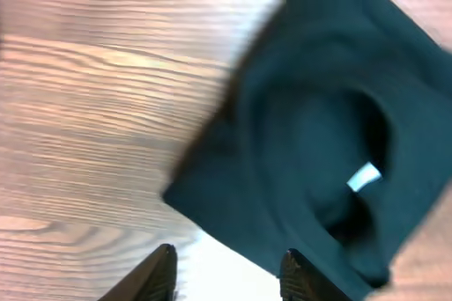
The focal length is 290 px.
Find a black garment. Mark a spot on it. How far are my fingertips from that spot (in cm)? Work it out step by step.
Where the fingertips would meet: at (228, 260), depth ≈ 9.5 cm
Black garment: at (354, 96), depth ≈ 22.3 cm
Ahead = object depth - fingertip depth = 22.3 - 9.5 = 12.8 cm
Right of the fingertips ≈ 9.8 cm
Down from the fingertips ≈ -8.3 cm
Total distance = √(ahead² + right² + down²) = √(12.8² + 9.8² + (-8.3)²) = 18.1 cm
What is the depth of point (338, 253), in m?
0.235
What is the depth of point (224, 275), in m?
0.284
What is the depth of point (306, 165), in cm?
23.0
